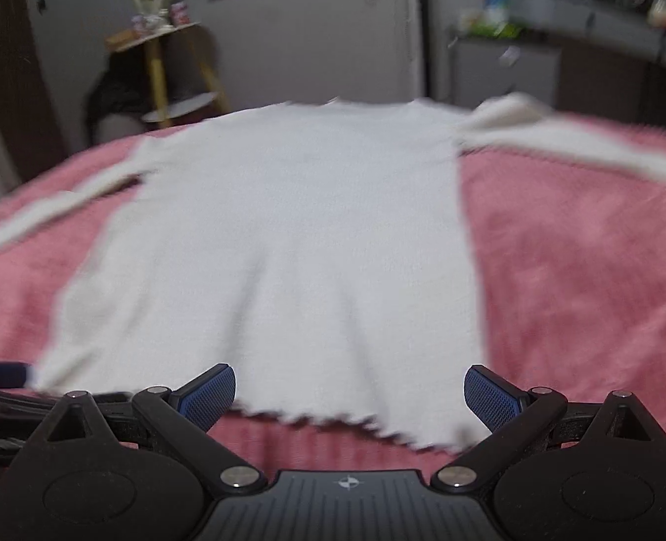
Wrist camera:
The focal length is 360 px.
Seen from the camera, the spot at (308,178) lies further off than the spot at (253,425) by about 0.186 meters.
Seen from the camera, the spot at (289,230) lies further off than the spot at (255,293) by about 0.053 meters.
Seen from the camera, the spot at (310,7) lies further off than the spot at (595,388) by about 1.325 meters.
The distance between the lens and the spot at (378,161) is 0.394 meters.
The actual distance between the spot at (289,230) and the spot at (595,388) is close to 0.272 meters.
